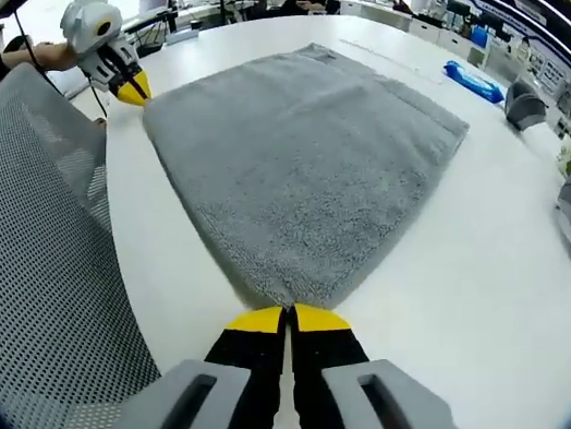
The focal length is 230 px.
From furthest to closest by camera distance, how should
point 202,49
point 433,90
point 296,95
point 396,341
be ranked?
point 202,49
point 433,90
point 296,95
point 396,341

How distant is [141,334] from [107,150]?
0.779ft

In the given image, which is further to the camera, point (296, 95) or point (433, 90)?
point (433, 90)

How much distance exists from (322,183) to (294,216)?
38mm

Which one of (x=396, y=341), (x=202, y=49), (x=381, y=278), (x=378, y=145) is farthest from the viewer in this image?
(x=202, y=49)

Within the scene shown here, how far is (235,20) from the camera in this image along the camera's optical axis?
5.350 ft

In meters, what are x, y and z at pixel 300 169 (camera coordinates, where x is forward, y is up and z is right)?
(0.191, 0.038, 0.012)

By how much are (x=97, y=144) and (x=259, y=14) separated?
2338 mm

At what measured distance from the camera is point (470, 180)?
0.193 metres

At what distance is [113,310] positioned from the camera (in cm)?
12.3

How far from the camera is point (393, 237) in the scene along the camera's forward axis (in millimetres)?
157

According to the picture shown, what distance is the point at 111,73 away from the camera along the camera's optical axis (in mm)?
203

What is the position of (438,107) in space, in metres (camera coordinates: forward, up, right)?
(0.277, 0.165, 0.244)

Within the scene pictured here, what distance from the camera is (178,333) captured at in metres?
0.123

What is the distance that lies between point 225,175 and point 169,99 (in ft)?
0.657

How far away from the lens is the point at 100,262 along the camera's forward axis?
142mm

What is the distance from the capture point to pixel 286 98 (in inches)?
10.26

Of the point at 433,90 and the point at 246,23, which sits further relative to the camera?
the point at 246,23

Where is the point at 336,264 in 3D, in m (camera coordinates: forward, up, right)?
(0.145, -0.033, 0.033)

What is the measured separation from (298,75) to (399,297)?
0.318m

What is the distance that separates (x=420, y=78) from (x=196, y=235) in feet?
1.578

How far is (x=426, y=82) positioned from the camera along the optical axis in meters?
0.336
